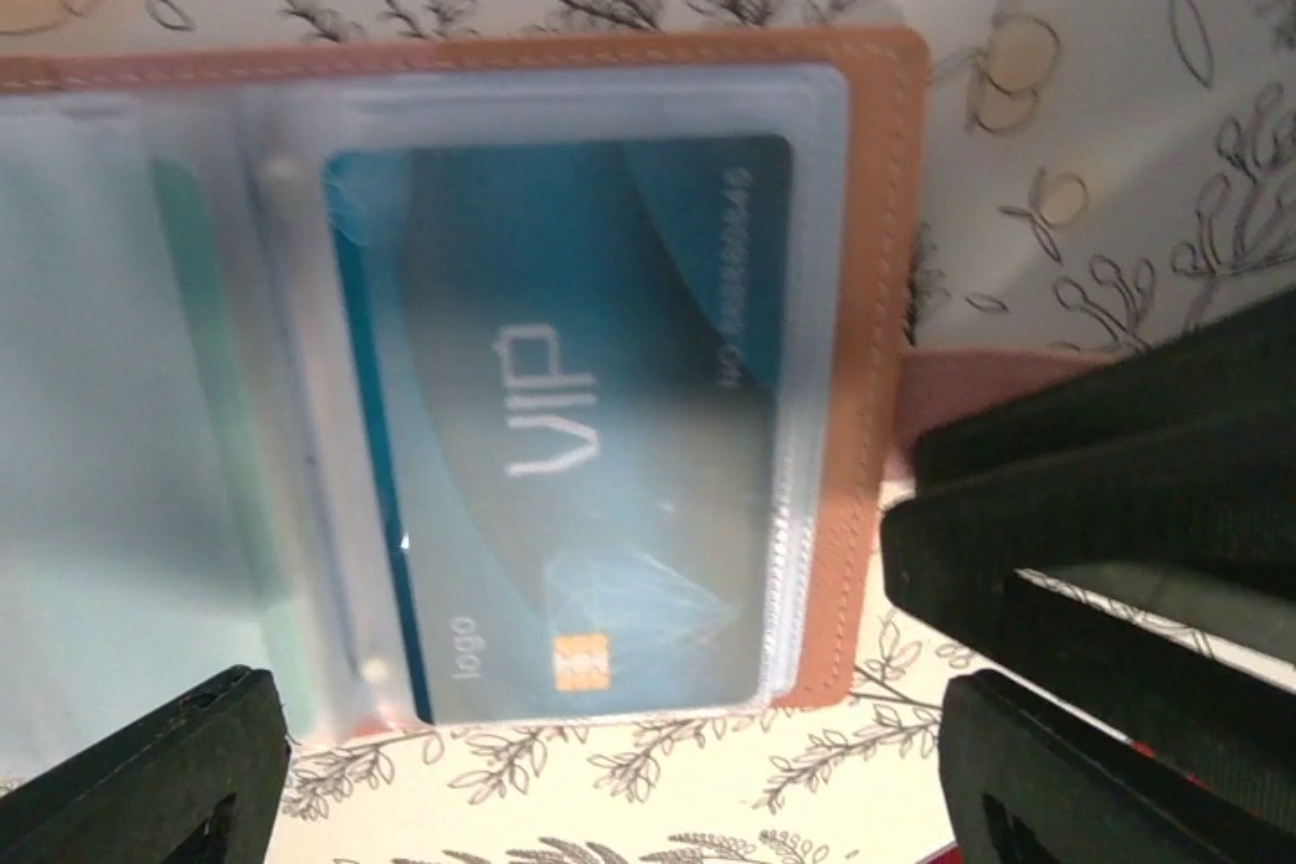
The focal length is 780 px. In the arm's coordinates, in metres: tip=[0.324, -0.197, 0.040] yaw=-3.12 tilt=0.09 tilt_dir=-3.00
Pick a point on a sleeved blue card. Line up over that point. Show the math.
Sleeved blue card: at (573, 416)
Going straight down, the gripper lands at: (601, 601)
Error right in the picture ≈ -0.002 m
Error up in the picture ≈ 0.030 m
Picture right, in the arm's axes = (cos(yaw), sin(yaw)) = (cos(-3.12), sin(-3.12)) = (-1.000, -0.022)
Picture up, in the arm's axes = (-sin(yaw), cos(yaw)) = (0.022, -1.000)
Move = error right * picture right + error up * picture up = -0.002 * (-1.000, -0.022) + 0.030 * (0.022, -1.000) = (0.003, -0.030) m
Target = tip + move = (0.324, -0.197) + (0.003, -0.030) = (0.327, -0.227) m
Distance to move = sqrt(0.003^2 + (-0.030)^2) = 0.030 m
Already lined up (within 0.02 m)? 0.030 >= 0.02, so no
